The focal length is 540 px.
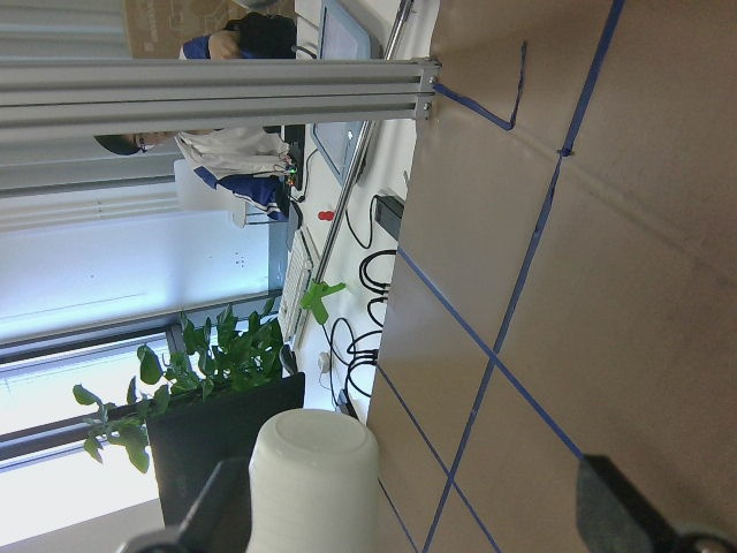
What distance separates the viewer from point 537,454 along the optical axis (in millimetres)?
578

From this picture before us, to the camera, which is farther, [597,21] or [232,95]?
[232,95]

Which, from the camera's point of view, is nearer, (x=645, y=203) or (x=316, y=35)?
(x=645, y=203)

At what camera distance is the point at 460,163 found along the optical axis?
2.016ft

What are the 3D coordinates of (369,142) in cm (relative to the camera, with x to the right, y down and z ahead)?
(-0.3, -22.4, 89.5)

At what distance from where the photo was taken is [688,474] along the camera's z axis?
16.44 inches

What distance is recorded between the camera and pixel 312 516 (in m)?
0.241

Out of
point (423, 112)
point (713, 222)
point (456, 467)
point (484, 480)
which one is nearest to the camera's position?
point (713, 222)

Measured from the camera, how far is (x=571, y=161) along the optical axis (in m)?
0.468

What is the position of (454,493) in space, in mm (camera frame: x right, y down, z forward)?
(118, 308, 760)

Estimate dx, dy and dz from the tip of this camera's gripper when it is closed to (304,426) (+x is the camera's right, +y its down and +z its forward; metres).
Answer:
(-0.045, 0.017, 0.106)

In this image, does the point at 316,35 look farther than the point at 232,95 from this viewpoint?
Yes

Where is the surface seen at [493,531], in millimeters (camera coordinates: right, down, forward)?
(156, 326, 683)

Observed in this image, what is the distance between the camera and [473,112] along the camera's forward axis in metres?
0.575

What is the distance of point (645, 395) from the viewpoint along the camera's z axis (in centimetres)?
44.1

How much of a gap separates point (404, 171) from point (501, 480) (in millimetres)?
485

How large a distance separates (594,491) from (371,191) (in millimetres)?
886

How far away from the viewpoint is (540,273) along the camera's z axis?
0.527 meters

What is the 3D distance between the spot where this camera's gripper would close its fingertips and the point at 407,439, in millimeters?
737

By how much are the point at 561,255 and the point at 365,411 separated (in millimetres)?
760

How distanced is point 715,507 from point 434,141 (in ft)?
1.508

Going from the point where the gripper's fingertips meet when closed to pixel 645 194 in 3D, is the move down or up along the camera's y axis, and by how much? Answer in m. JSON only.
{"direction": "up", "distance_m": 0.121}

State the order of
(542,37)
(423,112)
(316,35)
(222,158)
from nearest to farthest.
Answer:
(542,37), (423,112), (316,35), (222,158)

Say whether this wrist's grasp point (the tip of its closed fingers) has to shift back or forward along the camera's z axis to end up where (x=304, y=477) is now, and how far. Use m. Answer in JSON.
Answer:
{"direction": "forward", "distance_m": 0.081}

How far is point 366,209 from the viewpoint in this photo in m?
1.023

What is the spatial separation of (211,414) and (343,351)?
1.142ft

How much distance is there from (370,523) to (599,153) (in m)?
0.343
